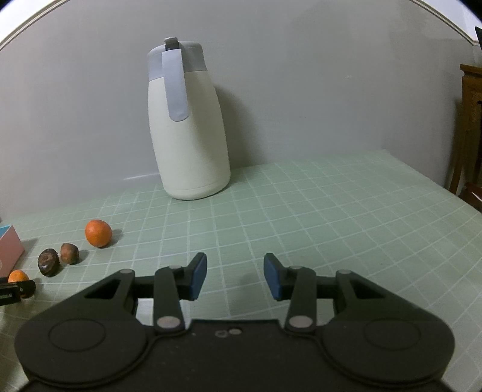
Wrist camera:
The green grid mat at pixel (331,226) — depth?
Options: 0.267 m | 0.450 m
0.267 m
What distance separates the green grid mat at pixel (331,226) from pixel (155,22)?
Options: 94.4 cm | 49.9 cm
49.9 cm
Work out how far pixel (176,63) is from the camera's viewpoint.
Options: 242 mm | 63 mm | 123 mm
242 mm
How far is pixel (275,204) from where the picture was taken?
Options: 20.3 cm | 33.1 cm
33.1 cm
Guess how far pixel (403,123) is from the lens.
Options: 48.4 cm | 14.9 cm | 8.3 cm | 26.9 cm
48.4 cm
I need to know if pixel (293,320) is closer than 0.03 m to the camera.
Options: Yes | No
No
